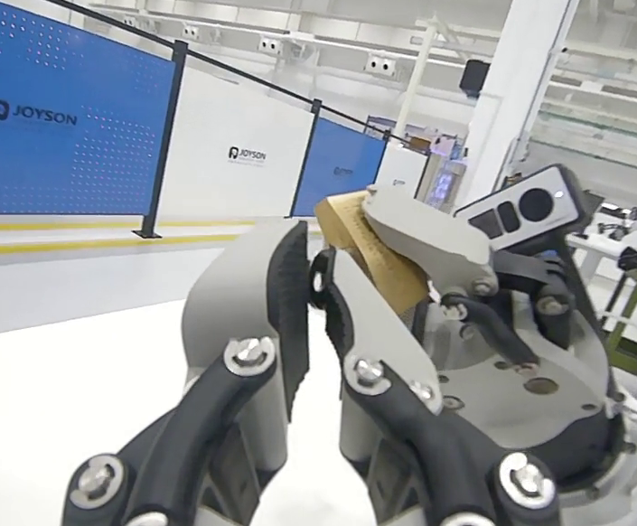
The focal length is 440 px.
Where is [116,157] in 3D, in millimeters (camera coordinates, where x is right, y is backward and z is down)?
(-1078, -2291, -560)

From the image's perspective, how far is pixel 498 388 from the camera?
0.19 metres

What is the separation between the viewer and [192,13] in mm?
7519

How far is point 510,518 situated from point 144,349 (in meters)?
0.50

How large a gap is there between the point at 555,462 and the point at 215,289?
184 mm

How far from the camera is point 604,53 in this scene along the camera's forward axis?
6085 millimetres

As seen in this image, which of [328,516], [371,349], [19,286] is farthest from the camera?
[19,286]

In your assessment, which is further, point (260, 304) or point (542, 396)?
point (542, 396)

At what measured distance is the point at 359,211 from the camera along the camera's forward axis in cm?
18.5

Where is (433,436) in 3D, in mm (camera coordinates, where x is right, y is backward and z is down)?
(22, -84, 34)

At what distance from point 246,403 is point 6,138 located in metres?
2.29

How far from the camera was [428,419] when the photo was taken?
0.09 meters

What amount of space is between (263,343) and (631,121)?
8.03 metres

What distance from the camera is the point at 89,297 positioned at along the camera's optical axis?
1858 mm

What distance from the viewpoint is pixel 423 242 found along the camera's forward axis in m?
0.18

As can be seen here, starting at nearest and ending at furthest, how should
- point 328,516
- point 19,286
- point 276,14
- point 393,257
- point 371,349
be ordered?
point 371,349, point 393,257, point 328,516, point 19,286, point 276,14

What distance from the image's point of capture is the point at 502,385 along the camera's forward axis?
0.19 meters

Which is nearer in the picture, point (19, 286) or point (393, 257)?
point (393, 257)

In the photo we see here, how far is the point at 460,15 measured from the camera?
6603mm

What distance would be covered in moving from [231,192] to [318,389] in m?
2.73

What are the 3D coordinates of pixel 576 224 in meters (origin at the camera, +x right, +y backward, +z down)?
(0.122, -0.199, -0.018)

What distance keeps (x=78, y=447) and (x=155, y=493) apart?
343mm

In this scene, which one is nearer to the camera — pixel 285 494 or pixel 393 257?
pixel 393 257
